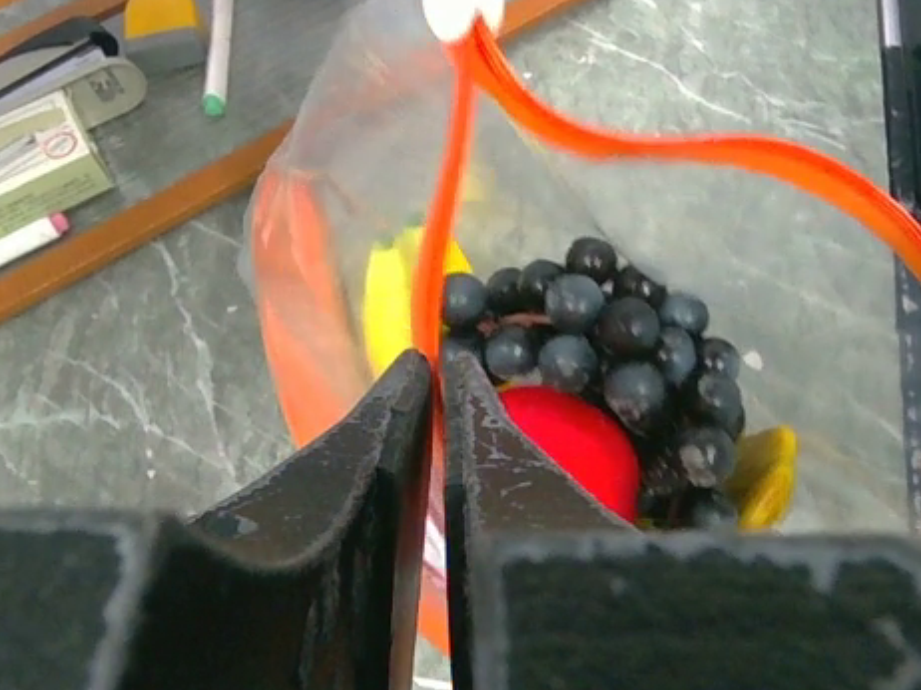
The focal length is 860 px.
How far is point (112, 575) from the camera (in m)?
0.033
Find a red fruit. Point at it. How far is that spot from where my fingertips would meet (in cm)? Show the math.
Where the fingertips would meet: pixel (437, 371), depth ~ 14.9 cm
Red fruit: pixel (571, 429), depth ~ 25.2 cm
Ahead = object depth - fingertip depth = 25.2 - 14.9 = 10.3 cm
Right of the fingertips ~ 3.5 cm
Down from the fingertips ~ 2.9 cm
Straight-line distance = sqrt(ahead**2 + right**2 + down**2) = sqrt(10.3**2 + 3.5**2 + 2.9**2) = 11.3 cm
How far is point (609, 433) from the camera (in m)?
0.255
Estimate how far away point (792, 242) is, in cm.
46.4
